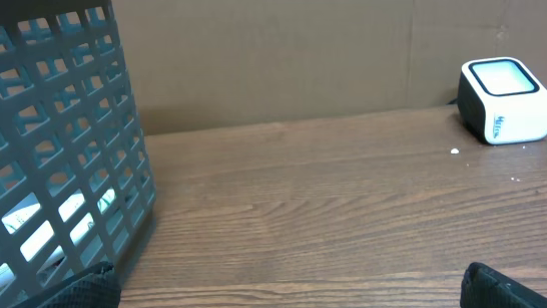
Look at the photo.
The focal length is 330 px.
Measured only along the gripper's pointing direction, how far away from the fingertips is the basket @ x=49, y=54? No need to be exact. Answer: 6 inches.
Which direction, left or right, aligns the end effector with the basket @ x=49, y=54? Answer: Left.
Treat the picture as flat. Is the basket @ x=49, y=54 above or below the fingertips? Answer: Above.
